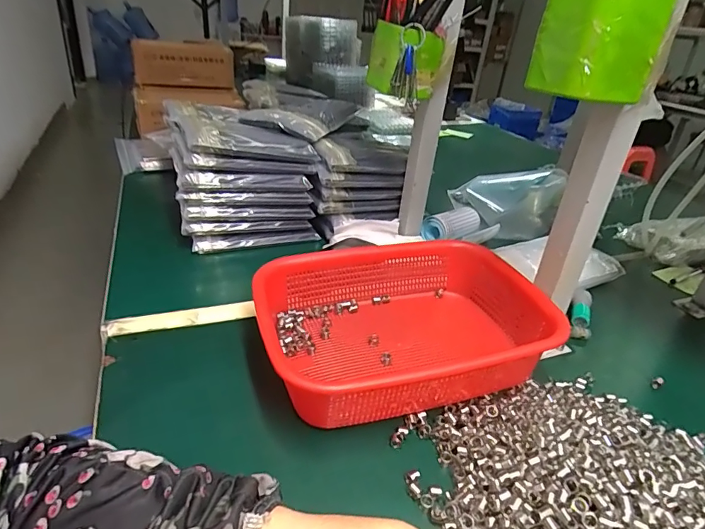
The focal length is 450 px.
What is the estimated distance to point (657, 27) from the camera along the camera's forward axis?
1.023ft

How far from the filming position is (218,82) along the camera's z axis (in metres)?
1.366

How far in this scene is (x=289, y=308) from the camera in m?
0.515

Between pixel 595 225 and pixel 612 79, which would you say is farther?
pixel 595 225

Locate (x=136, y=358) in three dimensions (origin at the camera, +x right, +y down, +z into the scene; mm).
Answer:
(-217, 95, 454)

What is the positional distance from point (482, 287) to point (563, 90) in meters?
0.266

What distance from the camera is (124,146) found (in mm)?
1064

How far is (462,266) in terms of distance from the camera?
0.555 m

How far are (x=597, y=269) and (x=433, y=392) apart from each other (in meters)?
0.393

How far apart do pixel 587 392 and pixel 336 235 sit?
408 millimetres

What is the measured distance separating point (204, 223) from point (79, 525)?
0.453 m

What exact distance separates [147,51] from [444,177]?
1033 millimetres

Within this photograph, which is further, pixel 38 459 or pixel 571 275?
pixel 571 275

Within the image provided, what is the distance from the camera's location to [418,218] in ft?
2.428

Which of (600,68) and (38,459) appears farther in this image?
(600,68)

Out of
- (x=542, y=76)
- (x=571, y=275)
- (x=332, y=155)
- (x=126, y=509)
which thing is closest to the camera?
(x=126, y=509)

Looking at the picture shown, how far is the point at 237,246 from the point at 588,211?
471 mm

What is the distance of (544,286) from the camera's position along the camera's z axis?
1.551 feet

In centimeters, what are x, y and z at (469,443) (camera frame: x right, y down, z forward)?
(9.9, 15.0, 37.7)

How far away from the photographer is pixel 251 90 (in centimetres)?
105.7

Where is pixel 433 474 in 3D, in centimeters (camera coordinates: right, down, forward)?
(6.7, 17.1, 36.7)

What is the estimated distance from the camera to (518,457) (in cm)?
35.4

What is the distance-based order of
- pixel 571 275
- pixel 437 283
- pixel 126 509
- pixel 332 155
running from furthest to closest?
pixel 332 155 → pixel 437 283 → pixel 571 275 → pixel 126 509
